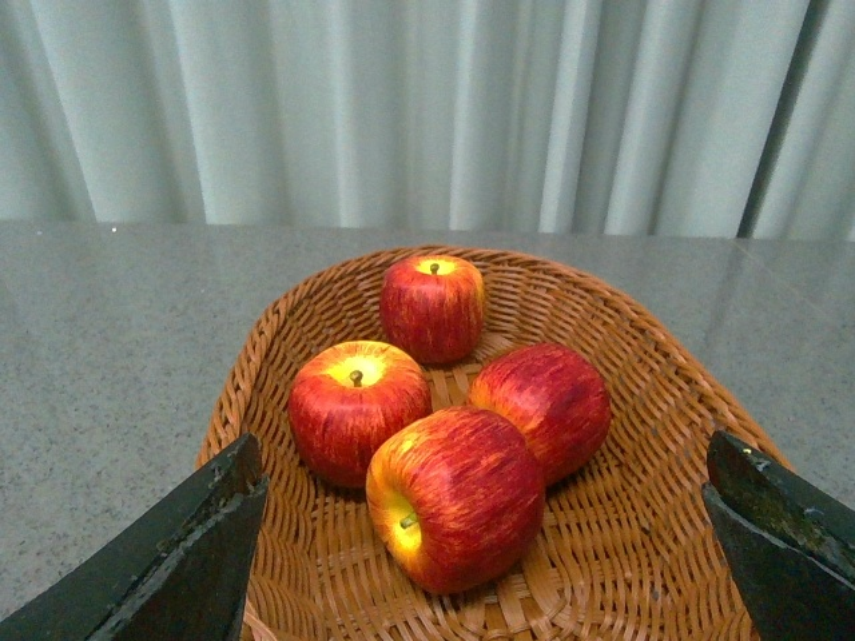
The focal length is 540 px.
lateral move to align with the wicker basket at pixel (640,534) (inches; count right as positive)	3.6
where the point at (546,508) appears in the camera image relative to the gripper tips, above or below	below
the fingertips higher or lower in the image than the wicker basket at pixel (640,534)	higher
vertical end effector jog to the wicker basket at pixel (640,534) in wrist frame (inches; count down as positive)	5.5
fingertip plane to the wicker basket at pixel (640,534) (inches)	3.5
